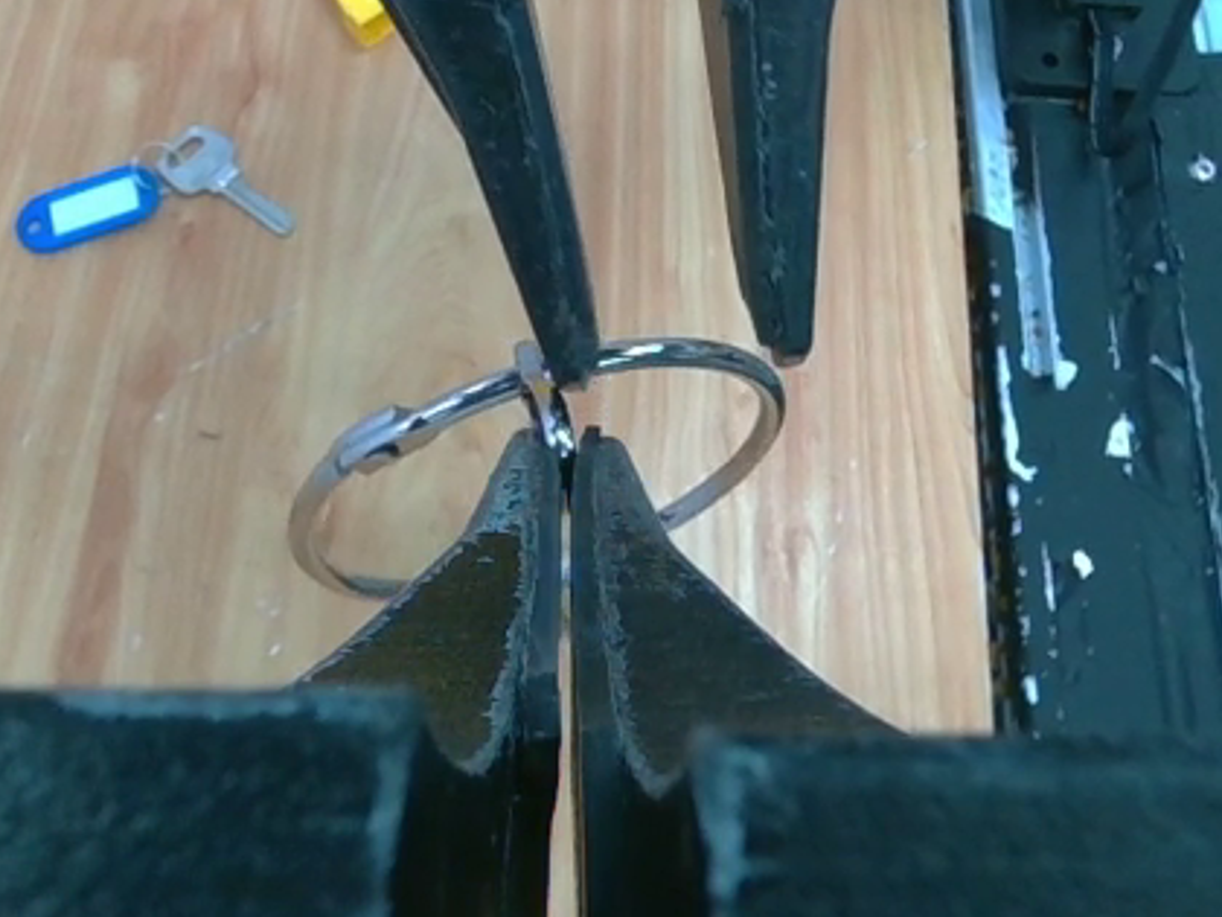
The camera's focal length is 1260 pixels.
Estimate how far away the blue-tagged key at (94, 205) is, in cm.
41.7
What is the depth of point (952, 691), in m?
0.37
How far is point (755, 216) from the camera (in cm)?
13.3
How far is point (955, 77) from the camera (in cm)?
46.5
